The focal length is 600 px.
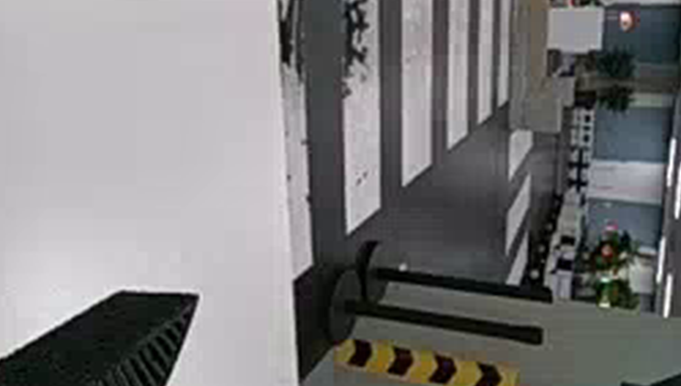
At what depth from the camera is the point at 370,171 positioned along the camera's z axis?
2.87 metres

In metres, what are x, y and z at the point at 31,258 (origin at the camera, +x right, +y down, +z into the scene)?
(-0.192, 0.040, 0.400)

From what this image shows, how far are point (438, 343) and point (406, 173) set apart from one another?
39.73 inches

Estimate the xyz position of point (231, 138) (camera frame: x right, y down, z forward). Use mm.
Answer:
(-101, -52, 569)

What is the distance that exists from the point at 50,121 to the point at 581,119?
1360.6 cm

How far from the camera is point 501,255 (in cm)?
670.3

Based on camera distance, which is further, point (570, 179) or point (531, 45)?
point (570, 179)

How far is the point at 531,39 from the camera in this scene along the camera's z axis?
6697 mm

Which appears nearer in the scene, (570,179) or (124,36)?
(124,36)

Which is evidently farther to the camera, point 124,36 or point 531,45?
point 531,45

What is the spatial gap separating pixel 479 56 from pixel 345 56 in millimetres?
2604

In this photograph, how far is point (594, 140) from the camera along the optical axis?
12681 millimetres

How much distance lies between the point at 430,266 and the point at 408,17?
1.71 metres

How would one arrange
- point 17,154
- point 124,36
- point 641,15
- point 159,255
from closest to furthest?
1. point 17,154
2. point 124,36
3. point 159,255
4. point 641,15

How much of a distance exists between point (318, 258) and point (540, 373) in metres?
1.04

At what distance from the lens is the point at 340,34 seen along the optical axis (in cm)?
242.0

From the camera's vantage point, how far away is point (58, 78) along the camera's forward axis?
0.40 m

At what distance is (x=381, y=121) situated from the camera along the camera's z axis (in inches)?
115.92

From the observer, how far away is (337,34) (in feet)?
7.88

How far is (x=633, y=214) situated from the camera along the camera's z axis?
41.103 ft

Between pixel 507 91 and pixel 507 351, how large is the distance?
4.05 metres

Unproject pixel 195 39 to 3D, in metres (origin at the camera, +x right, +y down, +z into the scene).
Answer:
(-0.121, -0.130, 0.508)

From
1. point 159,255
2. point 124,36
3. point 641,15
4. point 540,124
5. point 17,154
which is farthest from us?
point 641,15
